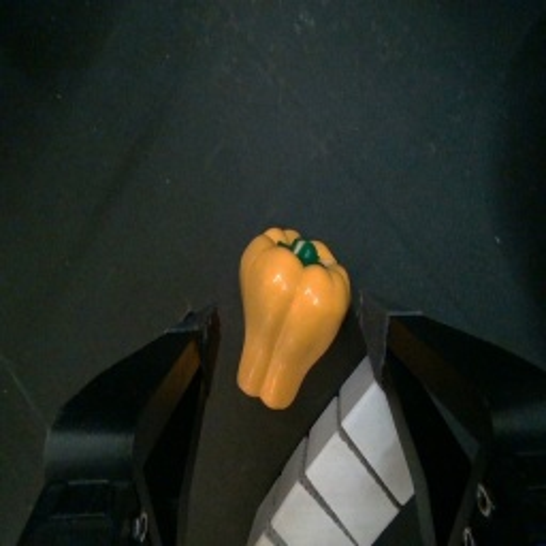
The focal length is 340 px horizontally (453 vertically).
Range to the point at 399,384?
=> I'd estimate 118 millimetres.
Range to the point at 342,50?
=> I'd estimate 159 millimetres.
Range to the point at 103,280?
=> I'd estimate 184 millimetres.
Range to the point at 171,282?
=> I'd estimate 176 millimetres.
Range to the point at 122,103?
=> I'd estimate 181 millimetres.
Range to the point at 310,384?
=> I'd estimate 166 millimetres.
